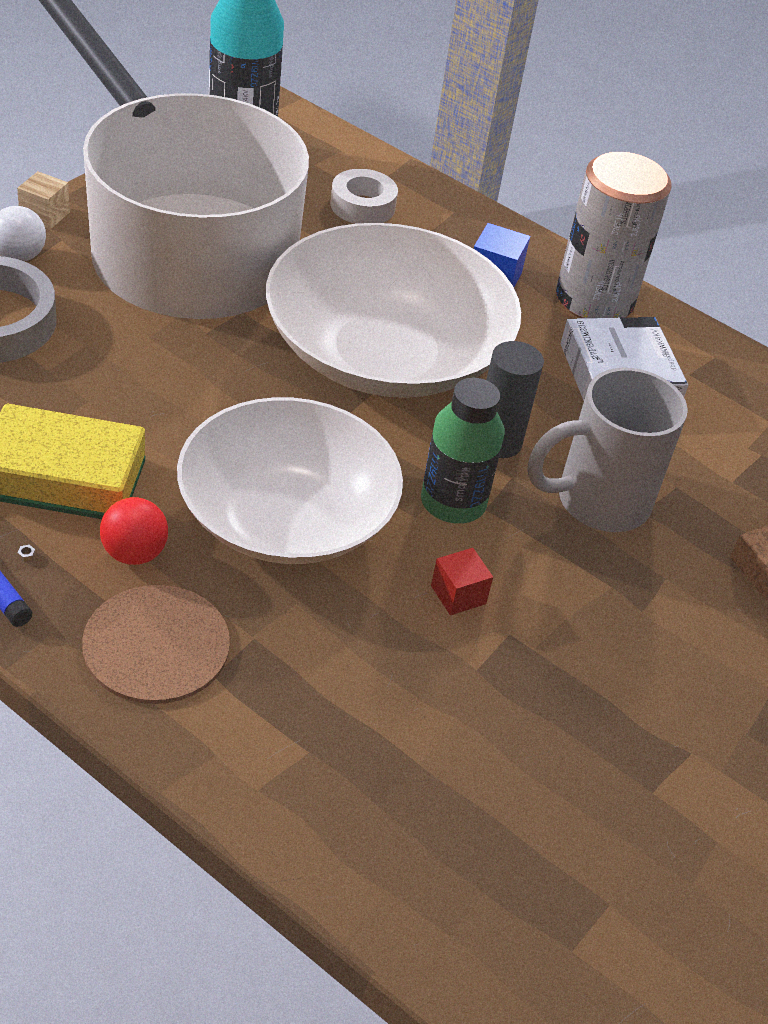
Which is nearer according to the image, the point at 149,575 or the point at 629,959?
the point at 629,959

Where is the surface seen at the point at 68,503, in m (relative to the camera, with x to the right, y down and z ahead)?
(-0.206, -0.006, 0.910)

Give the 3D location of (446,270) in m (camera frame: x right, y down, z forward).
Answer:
(0.049, -0.191, 1.102)

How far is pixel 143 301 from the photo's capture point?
106.7 centimetres

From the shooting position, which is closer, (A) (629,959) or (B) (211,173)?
(A) (629,959)

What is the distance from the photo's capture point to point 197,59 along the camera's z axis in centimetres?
314.0

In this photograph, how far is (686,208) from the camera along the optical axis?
9.675 feet

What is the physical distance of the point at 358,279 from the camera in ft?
3.617

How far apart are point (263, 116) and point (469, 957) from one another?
68.2 cm

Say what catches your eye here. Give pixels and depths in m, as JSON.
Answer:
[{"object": "mug", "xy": [612, 455], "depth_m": 0.916}, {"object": "ball", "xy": [134, 531], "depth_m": 0.864}]

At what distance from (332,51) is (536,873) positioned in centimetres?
277.8

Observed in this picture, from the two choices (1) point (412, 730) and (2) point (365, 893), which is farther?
(1) point (412, 730)

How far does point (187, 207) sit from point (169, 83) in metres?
2.036

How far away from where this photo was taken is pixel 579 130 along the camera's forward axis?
3.119 m

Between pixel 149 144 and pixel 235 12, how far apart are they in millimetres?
125

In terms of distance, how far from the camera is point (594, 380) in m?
0.931

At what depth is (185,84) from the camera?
3.060 metres

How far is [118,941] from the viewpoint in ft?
5.525
